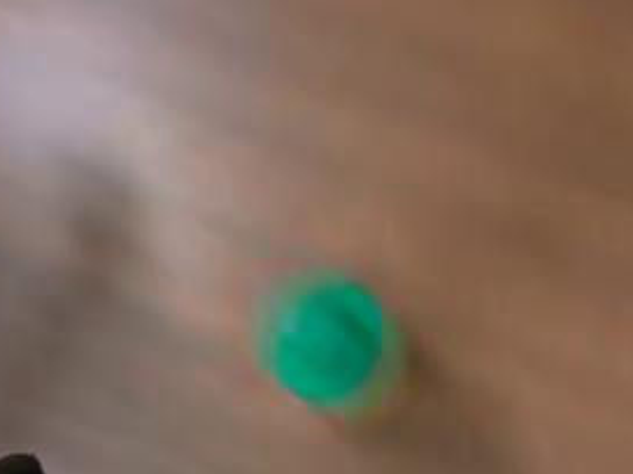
### Range to the surface at 392,275, in inches? Round it. Reply in plain English.
From the viewpoint of this photo, the surface at 392,275 is 16 inches away.

### What's the distance from my viewpoint to the surface at 19,238, in inches? Round it. Reply in plain English.
The camera depth at the surface at 19,238 is 16 inches.

### Quick one: depth of the surface at 268,298, in inches? Round it. Reply in plain English.
From where the picture was taken, the surface at 268,298 is about 16 inches away.

### Distance, the surface at 494,163 to the surface at 287,177, in inches? Round it. Reply in plain English.
The direct distance between the surface at 494,163 and the surface at 287,177 works out to 4 inches.

### What's the depth of the surface at 315,252 in this frame, in inches? Round it. Reply in plain English.
The surface at 315,252 is at a depth of 16 inches.

### does the surface at 117,140 exceed 10 inches in distance from the camera
(yes/no)
yes

